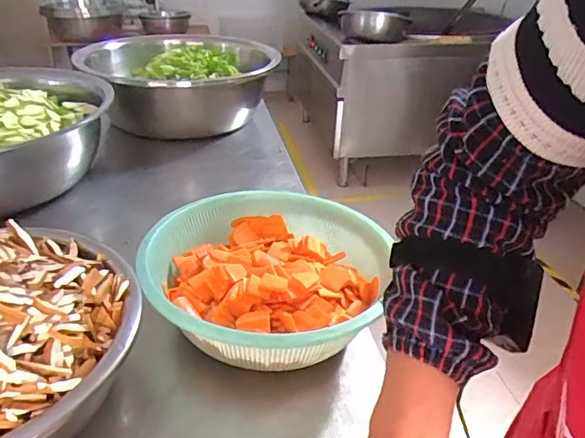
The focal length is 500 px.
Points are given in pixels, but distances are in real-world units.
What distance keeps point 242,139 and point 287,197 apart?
564mm

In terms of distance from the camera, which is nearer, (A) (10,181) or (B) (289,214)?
(B) (289,214)

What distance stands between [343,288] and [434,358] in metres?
0.36

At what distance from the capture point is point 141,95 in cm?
119.1

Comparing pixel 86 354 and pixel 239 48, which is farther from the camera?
pixel 239 48

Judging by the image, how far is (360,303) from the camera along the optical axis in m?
0.69

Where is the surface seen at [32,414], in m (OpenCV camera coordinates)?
(-0.233, 0.176, 0.435)

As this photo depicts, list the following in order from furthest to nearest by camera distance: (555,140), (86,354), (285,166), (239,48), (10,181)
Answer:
(239,48)
(285,166)
(10,181)
(86,354)
(555,140)

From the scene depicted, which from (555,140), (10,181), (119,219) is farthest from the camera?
(119,219)

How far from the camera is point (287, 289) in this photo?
0.64 m

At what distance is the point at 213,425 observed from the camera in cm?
57.5

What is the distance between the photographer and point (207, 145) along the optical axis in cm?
130.2

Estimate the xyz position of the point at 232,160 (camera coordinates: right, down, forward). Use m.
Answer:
(-0.146, -0.142, 1.205)

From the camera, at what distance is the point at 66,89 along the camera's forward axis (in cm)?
121.7

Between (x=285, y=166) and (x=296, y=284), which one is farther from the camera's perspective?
(x=285, y=166)

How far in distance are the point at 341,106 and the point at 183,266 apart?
2120 mm

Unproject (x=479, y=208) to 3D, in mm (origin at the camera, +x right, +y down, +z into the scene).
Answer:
(124, -7, 341)

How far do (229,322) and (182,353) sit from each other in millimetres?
74

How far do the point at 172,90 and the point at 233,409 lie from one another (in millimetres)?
821

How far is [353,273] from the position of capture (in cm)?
72.2

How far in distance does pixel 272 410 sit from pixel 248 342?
117 millimetres

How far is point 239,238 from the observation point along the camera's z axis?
79.9 centimetres

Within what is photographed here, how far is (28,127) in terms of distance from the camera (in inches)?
36.96
